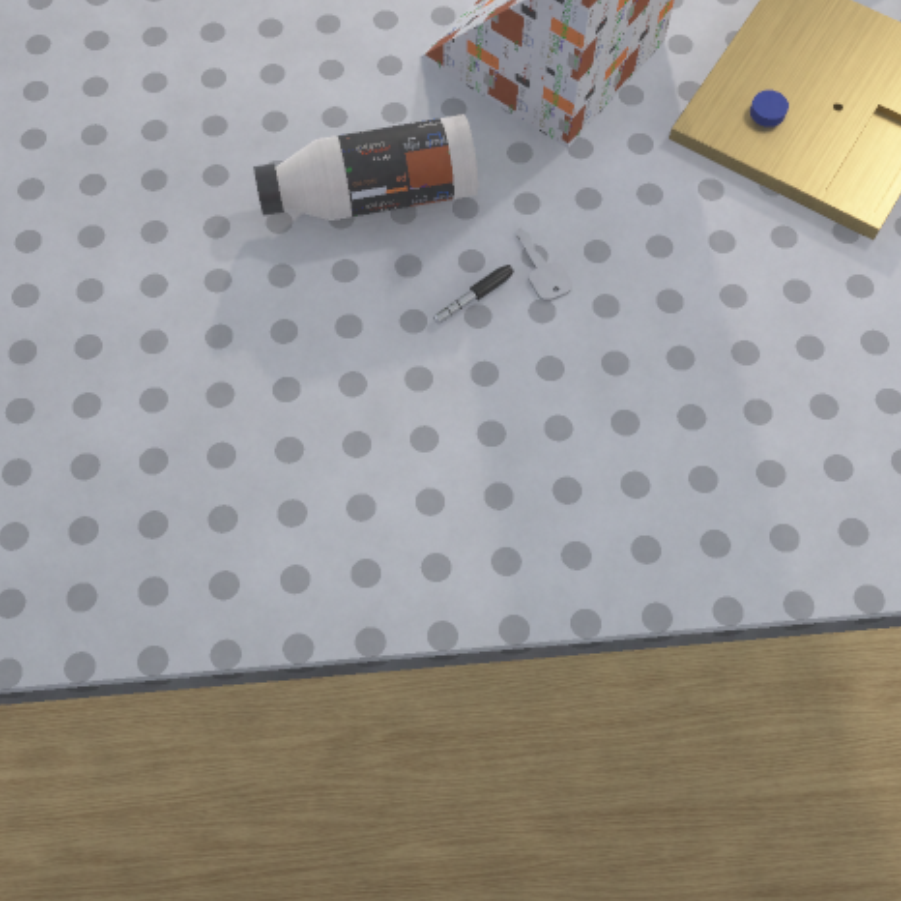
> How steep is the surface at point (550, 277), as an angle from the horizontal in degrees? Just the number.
1
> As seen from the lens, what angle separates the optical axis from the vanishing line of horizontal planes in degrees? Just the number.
66
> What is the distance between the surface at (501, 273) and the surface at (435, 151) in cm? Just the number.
8.2
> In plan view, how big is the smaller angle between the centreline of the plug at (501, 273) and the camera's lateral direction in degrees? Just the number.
38
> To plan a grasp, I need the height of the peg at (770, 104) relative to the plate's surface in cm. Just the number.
0.8
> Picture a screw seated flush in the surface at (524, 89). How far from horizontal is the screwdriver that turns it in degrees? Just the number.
0
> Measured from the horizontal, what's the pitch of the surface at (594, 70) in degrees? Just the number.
90
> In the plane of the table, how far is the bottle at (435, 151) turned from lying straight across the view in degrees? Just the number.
12
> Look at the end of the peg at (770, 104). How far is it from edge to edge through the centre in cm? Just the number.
2.3
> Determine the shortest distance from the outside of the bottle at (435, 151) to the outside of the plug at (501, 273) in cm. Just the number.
4.9
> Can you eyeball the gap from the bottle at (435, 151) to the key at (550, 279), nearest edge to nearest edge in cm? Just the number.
3.3
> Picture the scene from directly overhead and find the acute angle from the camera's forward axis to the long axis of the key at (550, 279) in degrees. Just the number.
27
